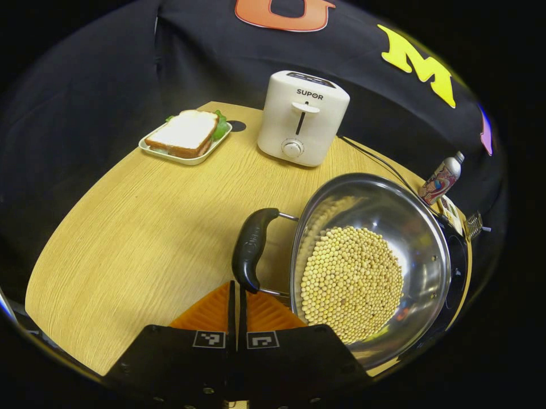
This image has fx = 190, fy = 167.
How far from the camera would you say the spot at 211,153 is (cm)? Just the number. 27
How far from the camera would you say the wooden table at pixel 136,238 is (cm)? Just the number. 16
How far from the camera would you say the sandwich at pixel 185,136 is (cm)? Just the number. 23
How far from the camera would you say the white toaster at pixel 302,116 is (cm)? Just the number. 22
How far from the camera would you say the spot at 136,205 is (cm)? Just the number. 18
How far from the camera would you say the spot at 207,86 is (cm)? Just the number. 43
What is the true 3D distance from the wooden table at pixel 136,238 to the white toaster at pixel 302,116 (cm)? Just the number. 27
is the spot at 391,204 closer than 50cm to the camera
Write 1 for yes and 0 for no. 1
